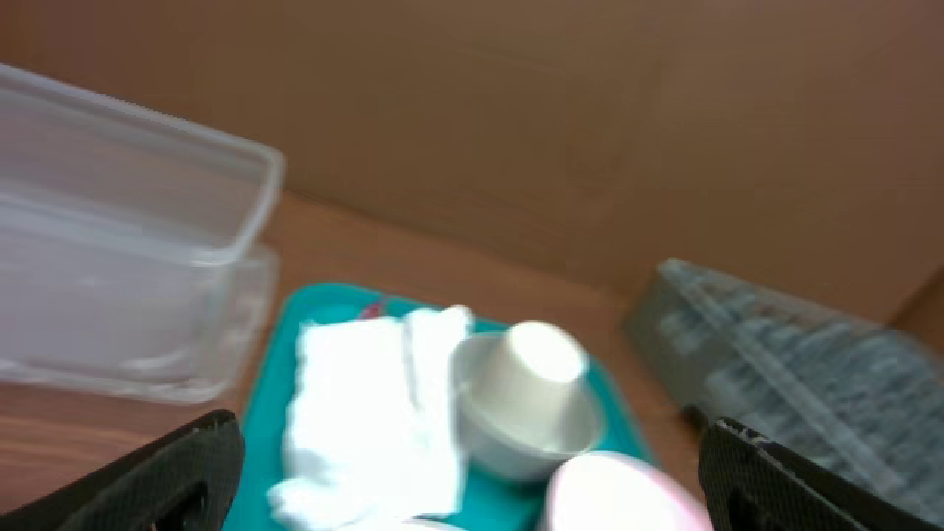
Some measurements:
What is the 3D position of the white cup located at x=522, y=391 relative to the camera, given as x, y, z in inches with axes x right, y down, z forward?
(1.2, 3.2, 12.2)
